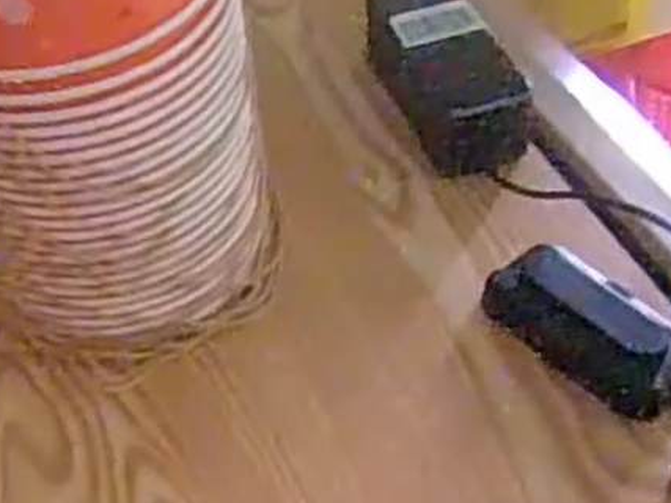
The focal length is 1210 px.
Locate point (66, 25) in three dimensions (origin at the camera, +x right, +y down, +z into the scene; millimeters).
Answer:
(-106, -89, 480)

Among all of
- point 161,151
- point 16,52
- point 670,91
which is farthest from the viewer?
point 670,91

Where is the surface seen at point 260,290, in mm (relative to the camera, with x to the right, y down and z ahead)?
(-40, 20, 630)

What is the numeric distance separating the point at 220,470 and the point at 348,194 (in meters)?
0.193

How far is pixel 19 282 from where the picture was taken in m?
0.565

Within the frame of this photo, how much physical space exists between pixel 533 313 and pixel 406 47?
0.618ft

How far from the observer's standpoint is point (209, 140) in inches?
22.20

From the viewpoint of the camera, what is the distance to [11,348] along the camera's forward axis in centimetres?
60.8

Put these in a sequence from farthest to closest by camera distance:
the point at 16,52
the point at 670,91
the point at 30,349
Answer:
the point at 670,91
the point at 30,349
the point at 16,52

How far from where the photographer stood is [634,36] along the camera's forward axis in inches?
41.62

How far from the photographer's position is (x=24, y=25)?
1.555 feet

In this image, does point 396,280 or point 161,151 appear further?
point 396,280

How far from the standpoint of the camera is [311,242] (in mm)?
653

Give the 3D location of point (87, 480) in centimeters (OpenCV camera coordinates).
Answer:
(-11.6, 10.7, 55.4)

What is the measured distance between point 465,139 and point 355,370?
0.165m

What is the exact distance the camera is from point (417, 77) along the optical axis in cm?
70.5

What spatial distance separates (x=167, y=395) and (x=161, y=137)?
130mm

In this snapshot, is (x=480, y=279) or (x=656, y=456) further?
(x=480, y=279)

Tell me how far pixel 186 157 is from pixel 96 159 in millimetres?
46

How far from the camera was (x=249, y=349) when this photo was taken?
60.5 cm

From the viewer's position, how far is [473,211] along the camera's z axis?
66.5 cm

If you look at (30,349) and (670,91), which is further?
(670,91)

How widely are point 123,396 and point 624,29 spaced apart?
64.4 centimetres
